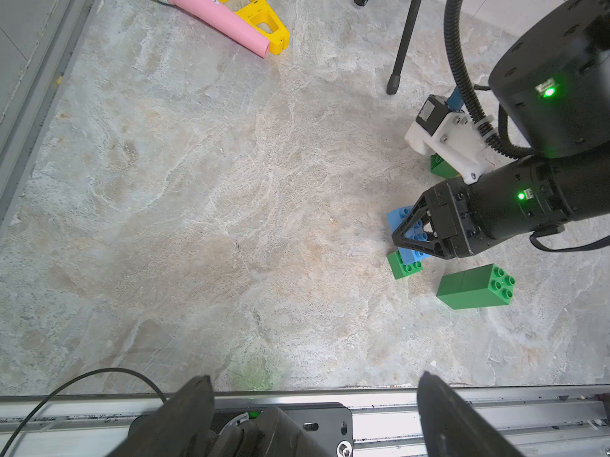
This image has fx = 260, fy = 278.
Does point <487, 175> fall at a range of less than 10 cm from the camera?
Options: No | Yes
No
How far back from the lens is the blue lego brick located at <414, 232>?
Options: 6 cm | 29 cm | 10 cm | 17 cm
29 cm
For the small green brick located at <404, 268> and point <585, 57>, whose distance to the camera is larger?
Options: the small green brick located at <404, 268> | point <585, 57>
the small green brick located at <404, 268>
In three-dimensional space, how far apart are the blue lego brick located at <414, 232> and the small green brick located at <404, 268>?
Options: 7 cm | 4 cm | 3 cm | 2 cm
4 cm
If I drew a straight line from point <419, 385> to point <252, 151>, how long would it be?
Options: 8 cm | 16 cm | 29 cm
29 cm
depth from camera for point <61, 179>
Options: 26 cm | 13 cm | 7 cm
26 cm
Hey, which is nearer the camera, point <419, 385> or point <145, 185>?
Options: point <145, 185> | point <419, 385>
point <419, 385>
